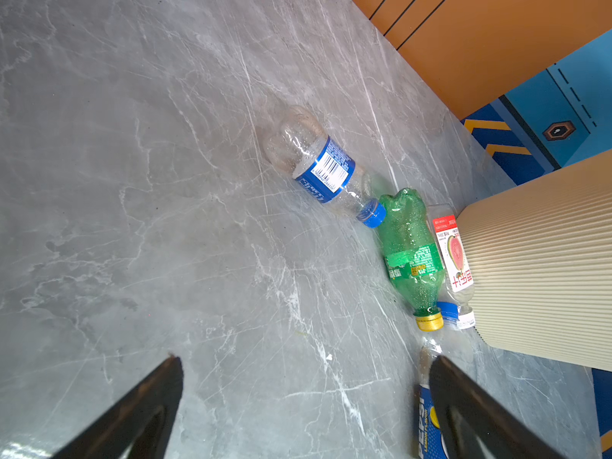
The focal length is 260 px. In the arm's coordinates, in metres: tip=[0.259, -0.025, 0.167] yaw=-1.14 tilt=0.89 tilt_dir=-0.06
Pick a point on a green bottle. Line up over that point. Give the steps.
Green bottle: at (417, 273)
Going straight down, the gripper lands at: (214, 337)
Error right in the picture ≈ 0.208 m
Error up in the picture ≈ 0.056 m
Picture right, in the arm's axes = (cos(yaw), sin(yaw)) = (cos(-1.14), sin(-1.14)) = (0.418, -0.909)
Picture up, in the arm's axes = (-sin(yaw), cos(yaw)) = (0.909, 0.418)
Move = error right × picture right + error up × picture up = 0.208 × (0.418, -0.909) + 0.056 × (0.909, 0.418) = (0.138, -0.166) m
Target = tip + move = (0.259, -0.025) + (0.138, -0.166) = (0.397, -0.191) m
Distance to move = √(0.138² + (-0.166)²) = 0.216 m
Lined up before the move (within 0.02 m)? 0.216 ≥ 0.02, so no
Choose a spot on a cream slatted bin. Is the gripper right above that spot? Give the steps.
Cream slatted bin: at (575, 241)
Going straight down, the gripper lands at: (214, 337)
Error right in the picture ≈ 0.332 m
Error up in the picture ≈ 0.083 m
Picture right, in the arm's axes = (cos(yaw), sin(yaw)) = (cos(-1.14), sin(-1.14)) = (0.418, -0.909)
Picture up, in the arm's axes = (-sin(yaw), cos(yaw)) = (0.909, 0.418)
Move = error right × picture right + error up × picture up = 0.332 × (0.418, -0.909) + 0.083 × (0.909, 0.418) = (0.214, -0.267) m
Target = tip + move = (0.259, -0.025) + (0.214, -0.267) = (0.473, -0.292) m
Distance to move = √(0.214² + (-0.267)²) = 0.342 m
Lined up (within 0.02 m)? 0.342 ≥ 0.02, so no
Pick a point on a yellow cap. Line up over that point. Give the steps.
Yellow cap: at (429, 322)
Going straight down, the gripper lands at: (214, 337)
Error right in the picture ≈ 0.236 m
Error up in the picture ≈ 0.005 m
Picture right, in the arm's axes = (cos(yaw), sin(yaw)) = (cos(-1.14), sin(-1.14)) = (0.418, -0.909)
Picture up, in the arm's axes = (-sin(yaw), cos(yaw)) = (0.909, 0.418)
Move = error right × picture right + error up × picture up = 0.236 × (0.418, -0.909) + 0.005 × (0.909, 0.418) = (0.103, -0.212) m
Target = tip + move = (0.259, -0.025) + (0.103, -0.212) = (0.362, -0.237) m
Distance to move = √(0.103² + (-0.212)²) = 0.236 m
Lined up before the move (within 0.02 m)? 0.236 ≥ 0.02, so no
